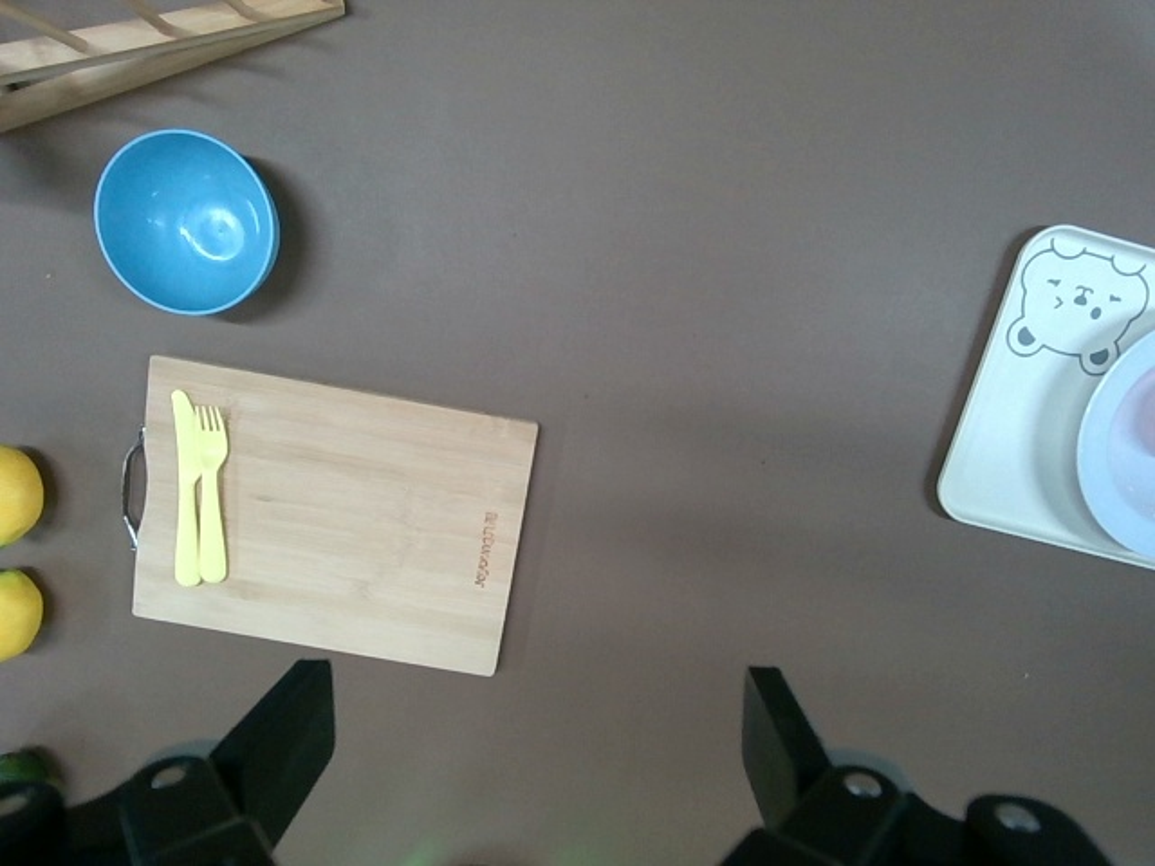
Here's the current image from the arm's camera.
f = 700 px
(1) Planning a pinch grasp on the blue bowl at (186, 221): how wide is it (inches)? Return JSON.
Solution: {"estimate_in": 5.2}
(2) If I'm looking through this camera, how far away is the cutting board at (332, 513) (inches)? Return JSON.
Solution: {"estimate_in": 24.0}
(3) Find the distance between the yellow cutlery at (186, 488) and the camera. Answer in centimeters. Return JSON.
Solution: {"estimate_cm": 59.6}
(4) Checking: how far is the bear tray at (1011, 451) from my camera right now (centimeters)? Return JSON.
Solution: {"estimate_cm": 62.3}
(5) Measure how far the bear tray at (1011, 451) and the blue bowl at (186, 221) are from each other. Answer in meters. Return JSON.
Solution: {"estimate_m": 0.729}
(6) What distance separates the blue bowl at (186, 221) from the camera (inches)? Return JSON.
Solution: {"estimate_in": 21.9}
